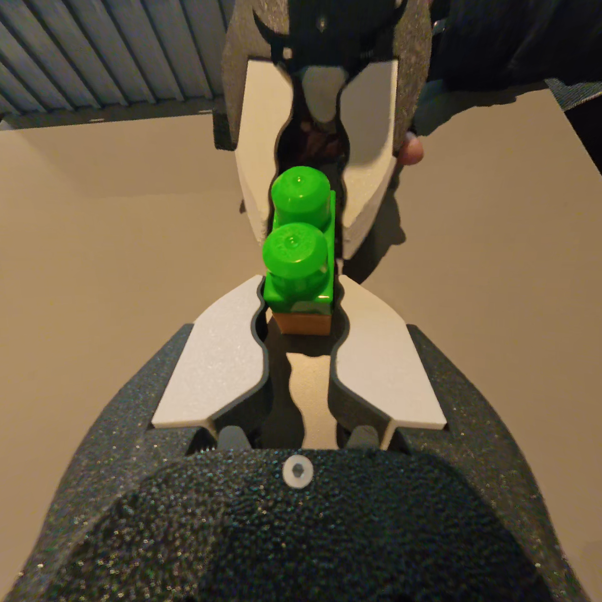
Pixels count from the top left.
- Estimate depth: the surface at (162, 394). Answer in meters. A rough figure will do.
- The surface at (162, 394) sits about 0.07m away.
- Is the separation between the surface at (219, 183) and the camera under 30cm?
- yes
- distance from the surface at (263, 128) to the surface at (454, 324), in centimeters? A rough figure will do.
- It's about 16cm.
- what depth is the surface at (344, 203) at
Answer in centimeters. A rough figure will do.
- I'd estimate 13cm.
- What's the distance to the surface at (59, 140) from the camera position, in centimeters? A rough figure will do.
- Maybe 27cm.
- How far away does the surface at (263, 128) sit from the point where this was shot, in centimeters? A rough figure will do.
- The depth is 13cm.
